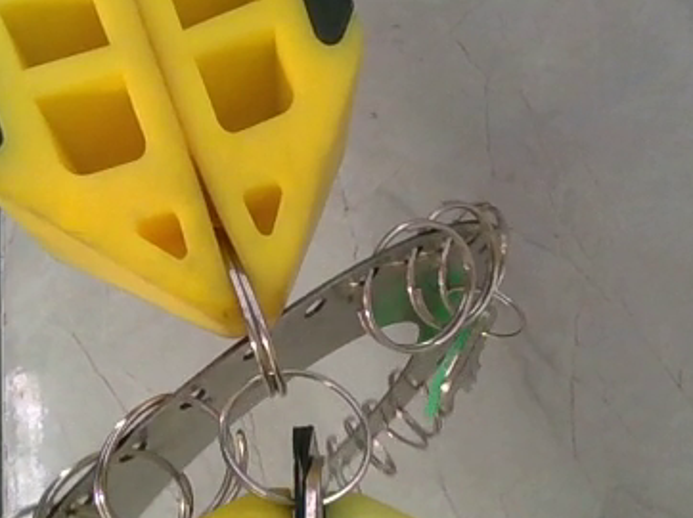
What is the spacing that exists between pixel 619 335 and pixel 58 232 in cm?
25.9

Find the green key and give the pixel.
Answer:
[437, 379]

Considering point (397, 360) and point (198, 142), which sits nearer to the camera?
point (198, 142)

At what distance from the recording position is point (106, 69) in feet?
0.279

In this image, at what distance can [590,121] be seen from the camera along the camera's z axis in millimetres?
355

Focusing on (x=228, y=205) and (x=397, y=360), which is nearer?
(x=228, y=205)

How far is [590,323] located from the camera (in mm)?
303

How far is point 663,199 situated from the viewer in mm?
334

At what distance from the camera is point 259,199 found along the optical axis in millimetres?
93

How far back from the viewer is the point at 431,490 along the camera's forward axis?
0.269 meters

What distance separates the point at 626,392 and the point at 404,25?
0.208 m

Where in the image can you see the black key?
(307,476)

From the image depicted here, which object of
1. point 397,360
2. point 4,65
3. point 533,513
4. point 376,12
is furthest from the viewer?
point 376,12

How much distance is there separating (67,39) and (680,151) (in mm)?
318

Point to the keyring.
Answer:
[366, 310]

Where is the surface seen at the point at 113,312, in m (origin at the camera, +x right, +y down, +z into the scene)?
(-0.094, 0.022, 0.300)

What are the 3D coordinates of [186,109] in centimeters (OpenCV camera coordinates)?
(-1.9, -1.8, 8.8)

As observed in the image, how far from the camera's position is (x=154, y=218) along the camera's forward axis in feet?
0.290

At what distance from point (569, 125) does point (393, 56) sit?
0.091 meters

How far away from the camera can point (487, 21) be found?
1.269ft
